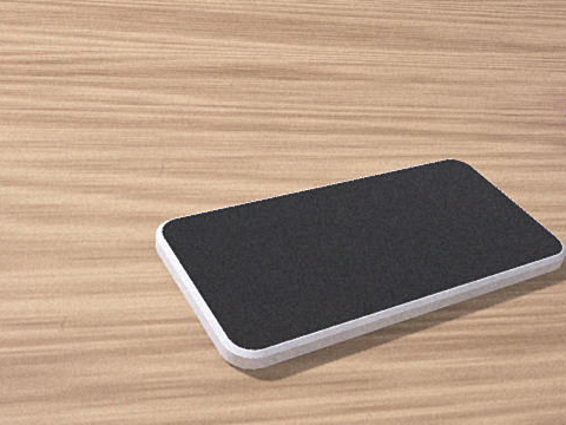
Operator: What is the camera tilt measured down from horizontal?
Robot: approximately 37 deg
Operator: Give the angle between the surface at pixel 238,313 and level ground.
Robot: approximately 0 deg
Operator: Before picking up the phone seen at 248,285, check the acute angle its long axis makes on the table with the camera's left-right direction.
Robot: approximately 29 deg
